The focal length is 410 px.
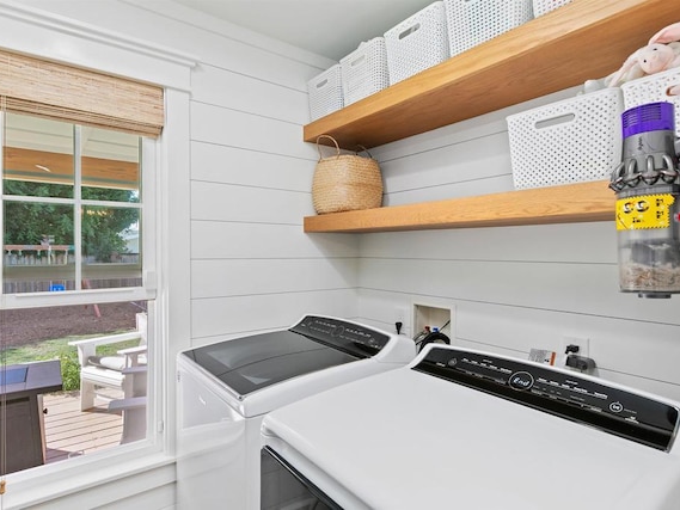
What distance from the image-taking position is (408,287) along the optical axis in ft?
6.69

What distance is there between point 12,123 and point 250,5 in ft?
3.38

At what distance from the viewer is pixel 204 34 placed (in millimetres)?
1840

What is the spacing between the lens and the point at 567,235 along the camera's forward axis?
144 centimetres

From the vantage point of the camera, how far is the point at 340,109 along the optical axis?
1955 mm

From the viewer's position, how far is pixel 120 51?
5.33 ft

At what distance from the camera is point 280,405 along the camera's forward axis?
3.86 ft

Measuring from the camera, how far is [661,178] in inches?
26.3

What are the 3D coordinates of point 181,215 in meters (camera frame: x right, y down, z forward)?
(-0.68, -0.17, 1.78)

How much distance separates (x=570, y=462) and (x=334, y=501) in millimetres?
447

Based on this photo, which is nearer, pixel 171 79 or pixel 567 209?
pixel 567 209

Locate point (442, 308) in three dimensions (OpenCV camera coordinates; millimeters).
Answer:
(477, 249, 1900)

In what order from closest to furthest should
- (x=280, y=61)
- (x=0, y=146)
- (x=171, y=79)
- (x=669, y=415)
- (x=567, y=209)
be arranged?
(x=669, y=415), (x=567, y=209), (x=0, y=146), (x=171, y=79), (x=280, y=61)

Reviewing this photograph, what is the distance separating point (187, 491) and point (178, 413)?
11.4 inches

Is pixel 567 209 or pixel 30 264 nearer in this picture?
pixel 567 209

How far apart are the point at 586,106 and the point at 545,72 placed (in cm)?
29

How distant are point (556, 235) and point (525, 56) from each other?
63 cm

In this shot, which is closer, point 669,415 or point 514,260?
point 669,415

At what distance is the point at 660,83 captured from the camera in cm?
93

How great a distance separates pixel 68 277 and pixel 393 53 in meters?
1.55

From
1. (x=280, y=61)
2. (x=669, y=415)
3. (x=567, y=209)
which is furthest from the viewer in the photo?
(x=280, y=61)

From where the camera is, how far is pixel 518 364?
1.16 meters

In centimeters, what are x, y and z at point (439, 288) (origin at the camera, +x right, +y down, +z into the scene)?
(46, 15, 189)
